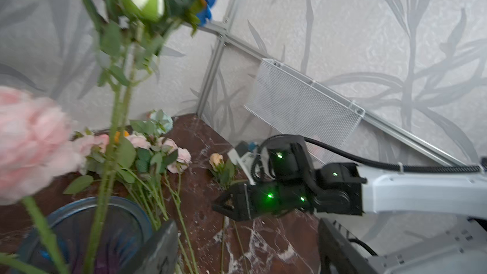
Prompt: If each half of the frame held a separate inventory, which half's inventory, right or left, would be missing the vase?
Response: Right.

Prompt: If a level laser beam moves upward across the image from its bottom, which of the vase or the frilly pink bloom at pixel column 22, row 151 does it cross first?
Response: The vase.

Prompt: Applying a synthetic depth-of-field filter focused right near the lens, which would lose less detail, the vase or the frilly pink bloom?
Response: The frilly pink bloom.

Prompt: If you ran a tape measure from the lens to each object, which of the vase or the frilly pink bloom would give the smaller reading?
Response: The frilly pink bloom.

